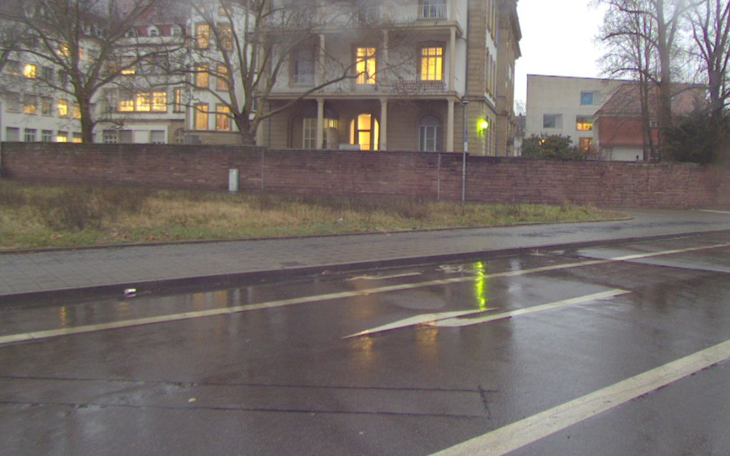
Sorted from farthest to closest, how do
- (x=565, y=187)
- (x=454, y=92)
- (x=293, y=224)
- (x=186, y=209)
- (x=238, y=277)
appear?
(x=454, y=92) → (x=565, y=187) → (x=186, y=209) → (x=293, y=224) → (x=238, y=277)

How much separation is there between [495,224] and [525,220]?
62.3 inches

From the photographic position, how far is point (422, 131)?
144 feet

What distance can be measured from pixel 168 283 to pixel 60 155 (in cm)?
3309

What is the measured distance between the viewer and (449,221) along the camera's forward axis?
17.3m

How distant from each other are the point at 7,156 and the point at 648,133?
177ft

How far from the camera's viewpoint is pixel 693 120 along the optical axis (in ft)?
105

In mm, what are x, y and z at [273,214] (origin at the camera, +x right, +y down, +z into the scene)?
(-2193, -315, 15262)

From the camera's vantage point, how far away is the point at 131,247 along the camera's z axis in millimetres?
10991

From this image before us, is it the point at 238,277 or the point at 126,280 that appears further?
the point at 238,277

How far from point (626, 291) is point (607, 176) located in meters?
23.7

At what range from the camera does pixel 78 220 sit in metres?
12.4

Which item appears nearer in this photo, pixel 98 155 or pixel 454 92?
pixel 98 155

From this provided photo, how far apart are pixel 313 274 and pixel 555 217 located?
38.6ft

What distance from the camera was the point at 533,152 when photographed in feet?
101

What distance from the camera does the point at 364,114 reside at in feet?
159

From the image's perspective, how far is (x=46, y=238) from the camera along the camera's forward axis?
10.8m

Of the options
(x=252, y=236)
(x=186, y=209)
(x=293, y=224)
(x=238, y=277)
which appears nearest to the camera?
(x=238, y=277)

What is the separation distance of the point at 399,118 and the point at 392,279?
115ft

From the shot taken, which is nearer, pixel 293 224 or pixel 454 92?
pixel 293 224

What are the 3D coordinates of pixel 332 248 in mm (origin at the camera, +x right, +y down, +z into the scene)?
(-610, 367, 12078)

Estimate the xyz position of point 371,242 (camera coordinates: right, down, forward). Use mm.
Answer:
(134, 272, 13085)

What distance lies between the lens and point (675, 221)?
840 inches
